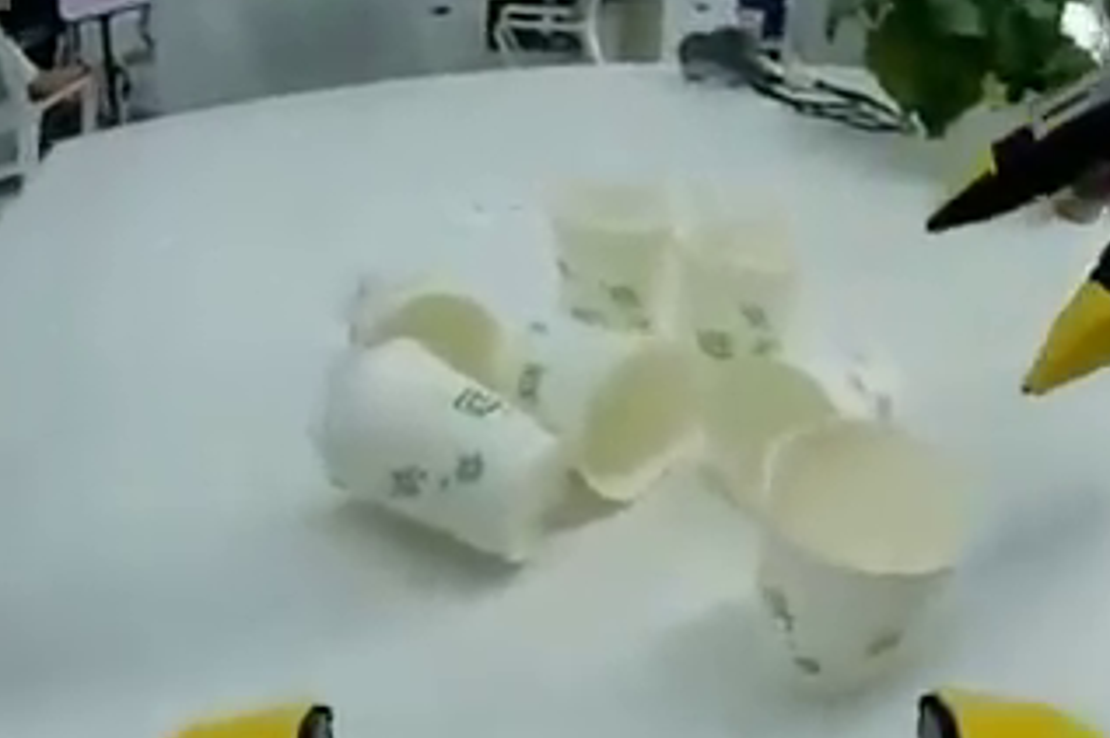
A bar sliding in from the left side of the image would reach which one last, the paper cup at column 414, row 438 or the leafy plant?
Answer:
The leafy plant
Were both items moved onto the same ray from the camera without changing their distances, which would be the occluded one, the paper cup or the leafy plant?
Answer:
The leafy plant
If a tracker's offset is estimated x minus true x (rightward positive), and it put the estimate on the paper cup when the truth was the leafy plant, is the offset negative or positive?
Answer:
Negative
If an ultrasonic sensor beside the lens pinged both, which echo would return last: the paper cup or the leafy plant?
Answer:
The leafy plant
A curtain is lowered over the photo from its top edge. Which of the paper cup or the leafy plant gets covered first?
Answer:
The leafy plant
